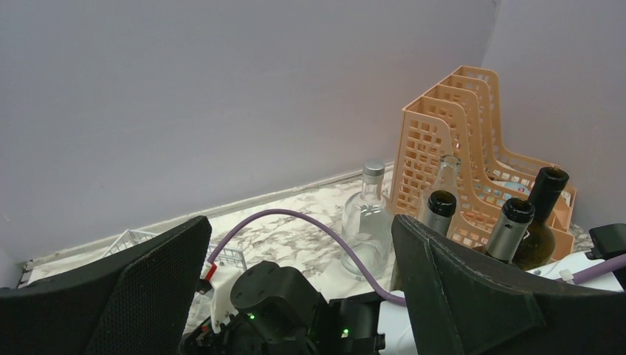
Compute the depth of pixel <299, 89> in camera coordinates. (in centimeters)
Roughly 70.2 cm.
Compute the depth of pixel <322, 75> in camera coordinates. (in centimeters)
Roughly 70.6 cm.
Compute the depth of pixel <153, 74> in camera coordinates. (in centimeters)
Roughly 57.4 cm.
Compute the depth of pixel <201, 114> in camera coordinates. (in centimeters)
Roughly 64.9 cm.
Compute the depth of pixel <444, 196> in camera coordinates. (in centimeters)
Roughly 34.0 cm.
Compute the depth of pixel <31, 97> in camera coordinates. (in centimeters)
Roughly 52.4 cm.
